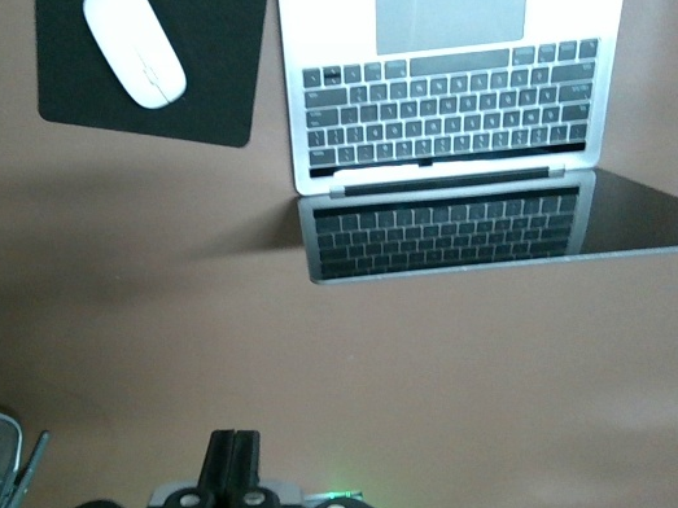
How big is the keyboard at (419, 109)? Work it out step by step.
Actual size ~ 27.2 cm
Edges: (306, 121), (591, 93)
Size in pixels = sqrt((591 - 306)**2 + (121 - 93)**2) = 286 px
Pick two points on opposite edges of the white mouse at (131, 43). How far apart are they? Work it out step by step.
Actual size ~ 5.5 cm
Edges: (105, 57), (161, 28)
Size in pixels = sqrt((161 - 105)**2 + (57 - 28)**2) = 63 px
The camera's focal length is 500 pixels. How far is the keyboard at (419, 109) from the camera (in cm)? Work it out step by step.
Depth = focal length * actual size / size in pixels = 500 * 27.2 / 286 = 47.6 cm
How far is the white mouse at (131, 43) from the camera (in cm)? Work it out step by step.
Depth = focal length * actual size / size in pixels = 500 * 5.5 / 63 = 43.7 cm
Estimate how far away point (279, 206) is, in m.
0.519
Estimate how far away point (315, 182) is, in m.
0.505
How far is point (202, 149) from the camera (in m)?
0.497
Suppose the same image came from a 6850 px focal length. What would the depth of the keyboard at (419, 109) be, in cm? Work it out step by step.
Depth = focal length * actual size / size in pixels = 6850 * 27.2 / 286 = 651.5 cm
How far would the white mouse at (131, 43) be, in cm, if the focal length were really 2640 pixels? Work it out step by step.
Depth = focal length * actual size / size in pixels = 2640 * 5.5 / 63 = 230.5 cm
